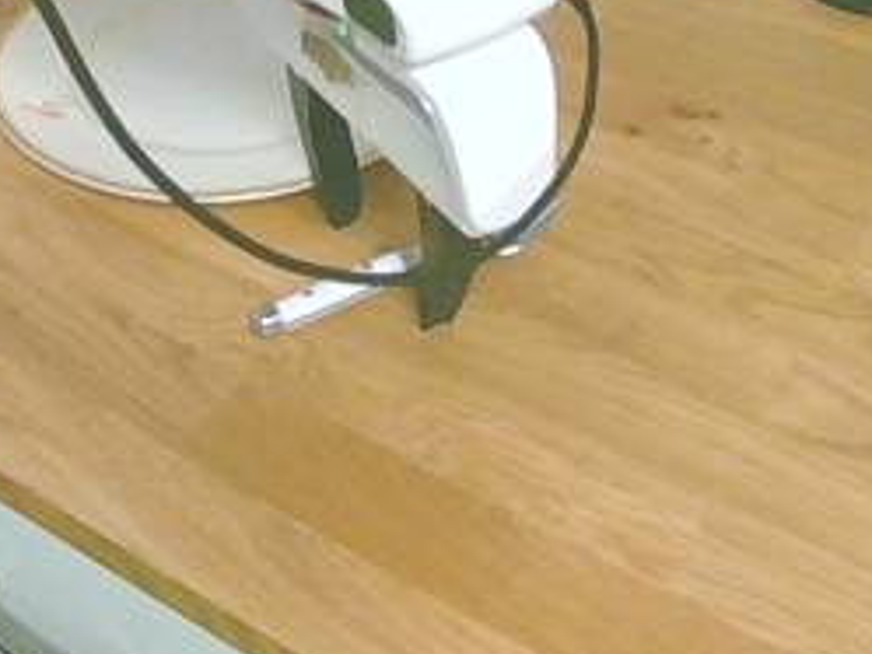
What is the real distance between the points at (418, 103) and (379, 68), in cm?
2.8
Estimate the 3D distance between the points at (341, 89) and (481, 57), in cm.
10.3
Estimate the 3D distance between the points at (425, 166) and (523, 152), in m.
0.044
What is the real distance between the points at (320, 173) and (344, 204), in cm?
2.3
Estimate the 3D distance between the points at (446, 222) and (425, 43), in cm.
11.5
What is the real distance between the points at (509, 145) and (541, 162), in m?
0.019
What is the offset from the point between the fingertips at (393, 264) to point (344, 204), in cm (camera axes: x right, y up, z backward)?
-2.3, 2.8, -2.1
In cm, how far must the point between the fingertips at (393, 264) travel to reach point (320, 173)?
5.6
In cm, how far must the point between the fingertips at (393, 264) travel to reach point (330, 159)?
5.8
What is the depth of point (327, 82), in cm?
58.7
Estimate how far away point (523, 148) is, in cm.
50.3
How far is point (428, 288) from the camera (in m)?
0.598
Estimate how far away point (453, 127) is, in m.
0.486
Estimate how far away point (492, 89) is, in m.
0.487
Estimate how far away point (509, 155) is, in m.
0.501
